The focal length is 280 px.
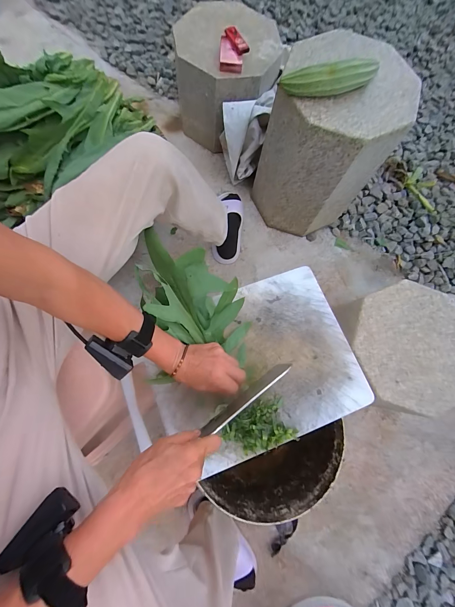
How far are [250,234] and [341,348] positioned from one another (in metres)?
0.487

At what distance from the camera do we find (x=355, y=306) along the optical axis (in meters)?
0.617

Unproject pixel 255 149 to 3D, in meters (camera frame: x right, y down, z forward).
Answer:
(0.079, -0.432, 0.776)

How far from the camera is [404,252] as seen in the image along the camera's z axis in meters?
0.897

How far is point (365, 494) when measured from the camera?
717mm

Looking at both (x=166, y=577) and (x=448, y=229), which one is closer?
(x=166, y=577)

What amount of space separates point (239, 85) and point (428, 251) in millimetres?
757

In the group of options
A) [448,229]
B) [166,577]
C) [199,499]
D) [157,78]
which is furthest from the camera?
[157,78]

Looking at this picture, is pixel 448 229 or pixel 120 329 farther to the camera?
pixel 448 229

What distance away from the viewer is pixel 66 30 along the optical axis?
1.020 metres

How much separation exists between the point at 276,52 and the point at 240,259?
54.2 centimetres

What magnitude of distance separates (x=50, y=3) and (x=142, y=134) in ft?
3.862

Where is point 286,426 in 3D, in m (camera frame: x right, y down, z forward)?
(0.097, 0.202, 0.456)

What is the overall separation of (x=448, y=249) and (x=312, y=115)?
68.6cm

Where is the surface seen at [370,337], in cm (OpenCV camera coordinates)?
(30.3, 7.2, 58.7)

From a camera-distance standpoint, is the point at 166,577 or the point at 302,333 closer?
the point at 166,577

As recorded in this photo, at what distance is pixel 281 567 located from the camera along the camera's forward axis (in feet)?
2.184

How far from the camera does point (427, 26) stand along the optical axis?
44.44 inches

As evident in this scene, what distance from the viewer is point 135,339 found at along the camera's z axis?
0.363 meters

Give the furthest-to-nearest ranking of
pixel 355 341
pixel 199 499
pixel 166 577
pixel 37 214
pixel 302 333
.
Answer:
pixel 199 499 → pixel 355 341 → pixel 302 333 → pixel 37 214 → pixel 166 577

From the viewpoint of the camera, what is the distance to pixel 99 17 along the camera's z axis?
1.029m

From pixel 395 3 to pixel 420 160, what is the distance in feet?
2.520

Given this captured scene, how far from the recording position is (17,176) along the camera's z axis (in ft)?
2.078
